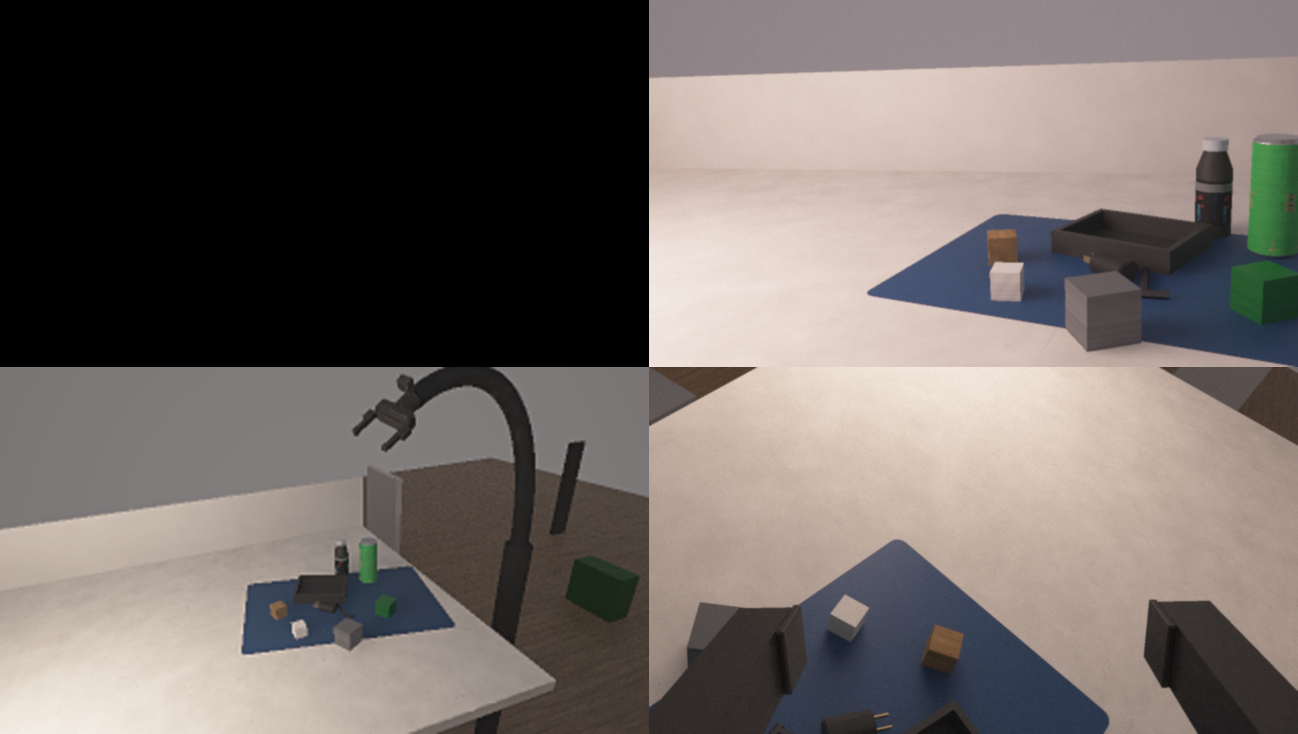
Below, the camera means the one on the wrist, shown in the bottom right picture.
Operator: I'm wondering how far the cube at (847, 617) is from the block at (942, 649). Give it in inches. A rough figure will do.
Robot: 4 in
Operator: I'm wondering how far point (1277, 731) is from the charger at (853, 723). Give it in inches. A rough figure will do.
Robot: 19 in
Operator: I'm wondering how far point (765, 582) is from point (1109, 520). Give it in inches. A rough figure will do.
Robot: 20 in
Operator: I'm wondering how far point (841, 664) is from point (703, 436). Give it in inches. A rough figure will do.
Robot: 14 in
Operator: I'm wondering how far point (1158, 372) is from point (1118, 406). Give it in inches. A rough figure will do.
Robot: 9 in
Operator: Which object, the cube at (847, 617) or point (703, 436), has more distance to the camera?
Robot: point (703, 436)
